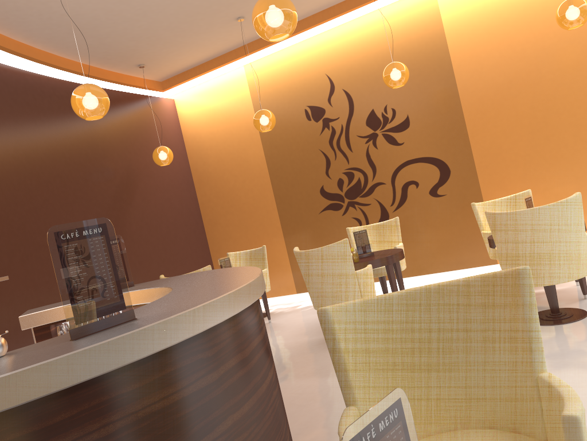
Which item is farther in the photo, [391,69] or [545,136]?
[545,136]

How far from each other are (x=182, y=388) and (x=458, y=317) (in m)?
1.05

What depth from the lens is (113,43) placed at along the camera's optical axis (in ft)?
21.2

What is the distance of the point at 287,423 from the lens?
8.92 feet

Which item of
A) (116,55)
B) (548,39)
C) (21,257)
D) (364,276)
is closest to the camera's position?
(364,276)

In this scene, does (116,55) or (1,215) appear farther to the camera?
(116,55)

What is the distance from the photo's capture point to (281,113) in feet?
26.1

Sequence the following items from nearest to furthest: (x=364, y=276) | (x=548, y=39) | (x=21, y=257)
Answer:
1. (x=364, y=276)
2. (x=21, y=257)
3. (x=548, y=39)

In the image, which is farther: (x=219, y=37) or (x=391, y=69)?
(x=219, y=37)

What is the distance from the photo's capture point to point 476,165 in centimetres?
673

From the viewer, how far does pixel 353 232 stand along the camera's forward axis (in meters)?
5.98

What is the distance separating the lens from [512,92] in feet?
21.1

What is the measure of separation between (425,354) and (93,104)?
10.9ft

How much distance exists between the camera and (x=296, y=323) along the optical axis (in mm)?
6485

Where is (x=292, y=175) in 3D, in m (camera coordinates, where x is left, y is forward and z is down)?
(0.01, 8.01, -0.71)

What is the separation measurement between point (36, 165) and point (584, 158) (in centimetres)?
656

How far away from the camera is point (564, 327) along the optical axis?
402 centimetres

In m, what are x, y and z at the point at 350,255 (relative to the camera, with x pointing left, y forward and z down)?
(-0.56, 4.95, 0.34)

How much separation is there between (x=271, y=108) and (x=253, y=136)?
547 millimetres

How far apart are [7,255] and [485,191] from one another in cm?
573

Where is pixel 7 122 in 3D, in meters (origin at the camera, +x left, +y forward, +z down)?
(3.20, 5.69, -1.09)

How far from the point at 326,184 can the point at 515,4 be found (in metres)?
3.41

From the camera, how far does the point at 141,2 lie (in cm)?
557
